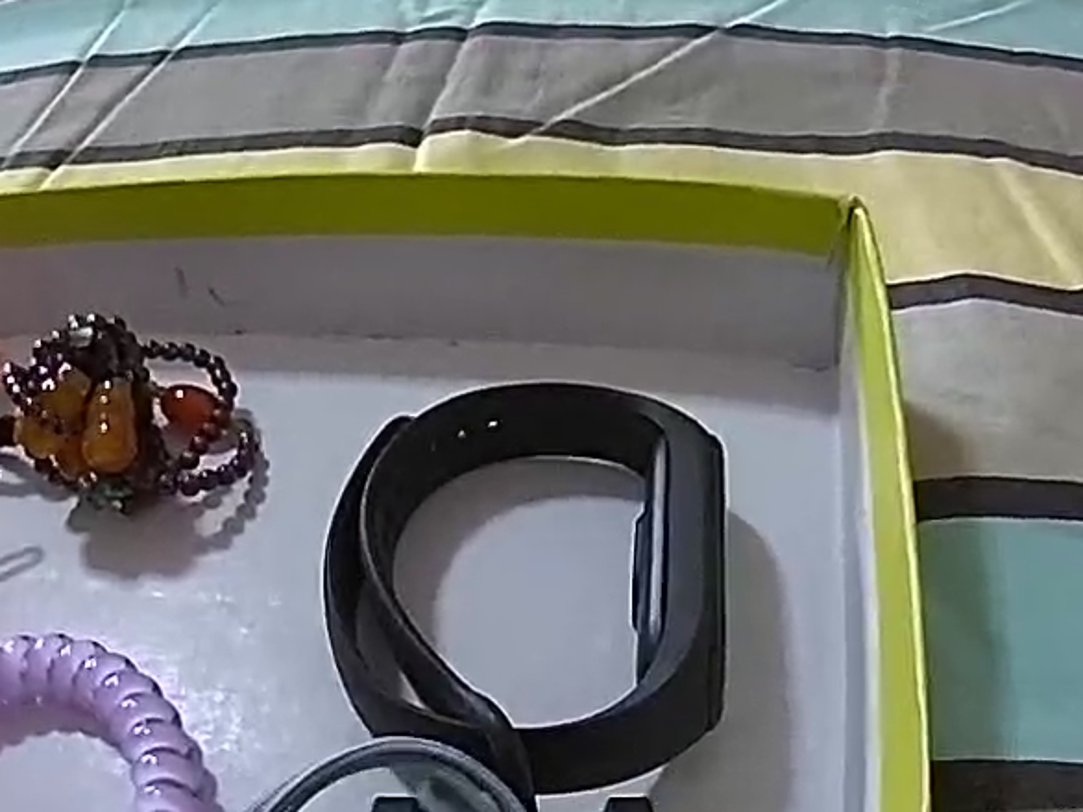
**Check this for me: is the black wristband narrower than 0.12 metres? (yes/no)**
yes

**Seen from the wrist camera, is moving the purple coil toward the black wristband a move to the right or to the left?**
right

